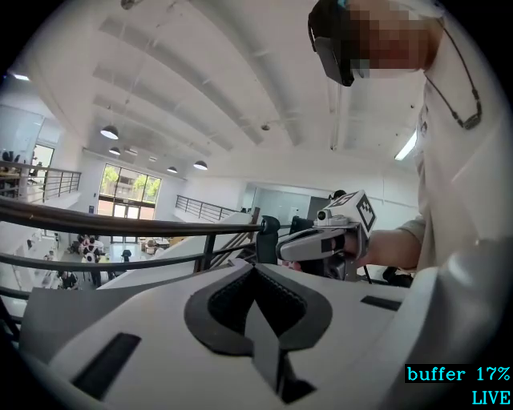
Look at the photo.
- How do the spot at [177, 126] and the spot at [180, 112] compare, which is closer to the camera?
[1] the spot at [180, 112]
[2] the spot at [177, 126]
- [1] the spot at [180, 112]
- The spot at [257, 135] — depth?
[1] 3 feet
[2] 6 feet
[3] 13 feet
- [3] 13 feet
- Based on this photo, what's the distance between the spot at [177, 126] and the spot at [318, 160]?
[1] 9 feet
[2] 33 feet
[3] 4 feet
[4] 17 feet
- [4] 17 feet
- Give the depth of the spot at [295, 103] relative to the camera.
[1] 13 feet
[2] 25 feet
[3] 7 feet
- [3] 7 feet
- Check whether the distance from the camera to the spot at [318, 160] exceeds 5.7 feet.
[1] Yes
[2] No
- [1] Yes
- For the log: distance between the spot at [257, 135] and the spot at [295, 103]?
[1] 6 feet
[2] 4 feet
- [1] 6 feet
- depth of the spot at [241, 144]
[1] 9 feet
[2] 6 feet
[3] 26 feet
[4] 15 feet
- [4] 15 feet
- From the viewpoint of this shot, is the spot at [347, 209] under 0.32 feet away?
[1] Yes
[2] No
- [2] No
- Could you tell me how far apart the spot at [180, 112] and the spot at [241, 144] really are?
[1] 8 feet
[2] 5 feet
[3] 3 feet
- [1] 8 feet
